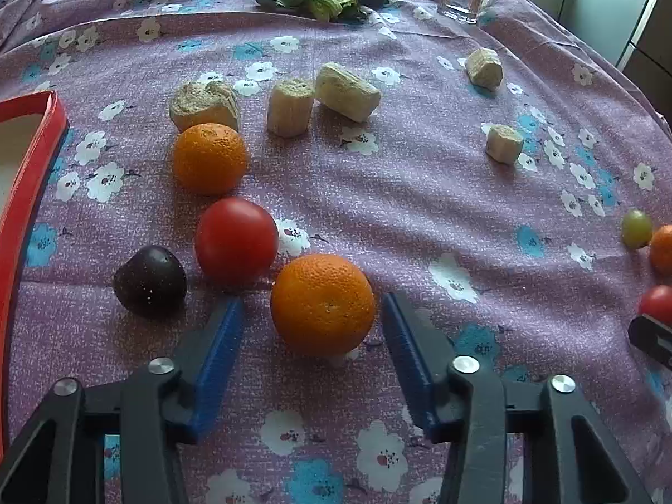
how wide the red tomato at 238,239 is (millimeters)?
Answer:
31 millimeters
